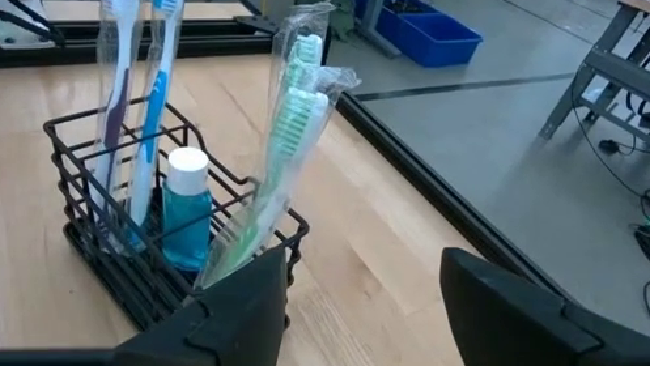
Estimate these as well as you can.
Does the teal tube @ (182, 209) or the spot at (432, 46) sit farther from the camera? spot at (432, 46)
Please tell me the depth of the spot at (238, 237) as seen from the camera. (in centimeters) 19
If I'm looking through this camera, how far away is the spot at (629, 123), in centimeters? 258
what is distance of the spot at (400, 110) to the camera
(in centimeters) 239
Estimate the distance that separates the spot at (68, 136) and the spot at (179, 208). (in centimeters) 21
dist the teal tube @ (182, 209) to the spot at (552, 148), in centimeters? 263
